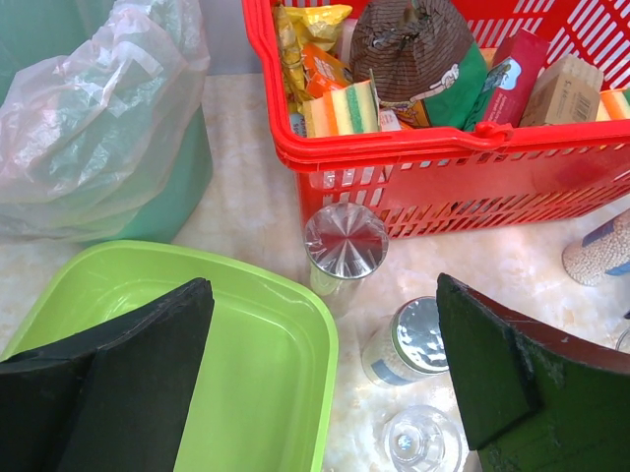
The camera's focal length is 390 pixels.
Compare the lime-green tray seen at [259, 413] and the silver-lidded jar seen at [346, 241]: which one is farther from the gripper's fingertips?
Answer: the lime-green tray
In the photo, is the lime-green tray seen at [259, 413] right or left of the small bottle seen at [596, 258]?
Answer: left
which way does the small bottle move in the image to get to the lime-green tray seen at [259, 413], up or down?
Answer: down
